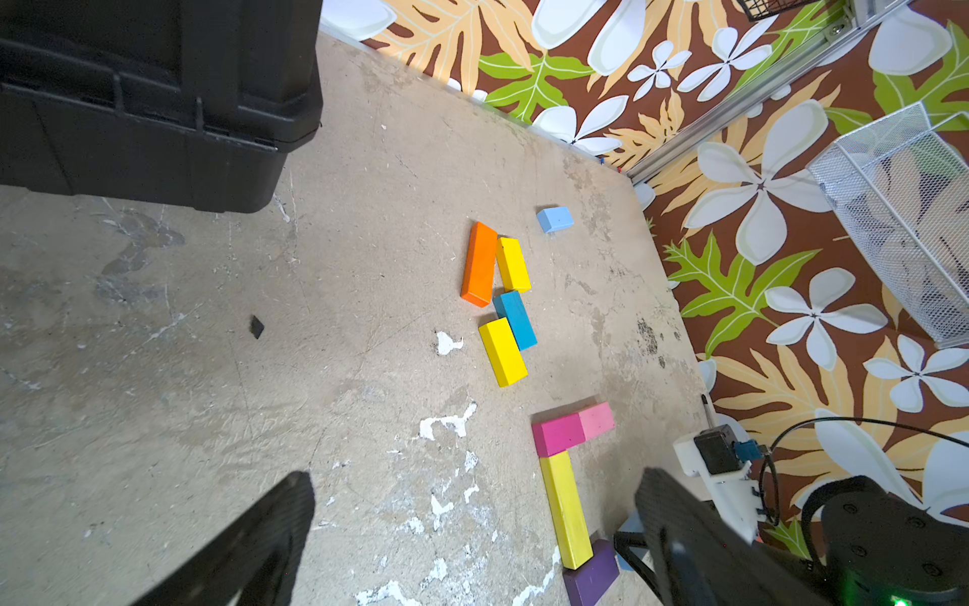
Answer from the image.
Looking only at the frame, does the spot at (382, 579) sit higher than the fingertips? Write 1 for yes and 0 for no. 0
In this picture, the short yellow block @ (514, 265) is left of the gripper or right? Right
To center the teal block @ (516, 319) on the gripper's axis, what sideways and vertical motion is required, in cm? Right by 3.8 centimetres, down by 9.5 centimetres
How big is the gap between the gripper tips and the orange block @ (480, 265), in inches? 10.9 inches
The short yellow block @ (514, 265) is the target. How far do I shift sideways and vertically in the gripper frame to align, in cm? Right by 3.7 centimetres, down by 5.7 centimetres
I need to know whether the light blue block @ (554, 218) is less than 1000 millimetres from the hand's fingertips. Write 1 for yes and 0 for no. 1
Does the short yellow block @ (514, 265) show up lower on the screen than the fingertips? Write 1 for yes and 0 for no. 0
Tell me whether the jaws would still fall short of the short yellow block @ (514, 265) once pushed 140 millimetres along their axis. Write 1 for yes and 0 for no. 1
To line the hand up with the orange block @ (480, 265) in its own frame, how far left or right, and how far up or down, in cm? Left by 0.1 centimetres, down by 4.6 centimetres
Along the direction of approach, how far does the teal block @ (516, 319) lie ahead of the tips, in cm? 25.2 centimetres
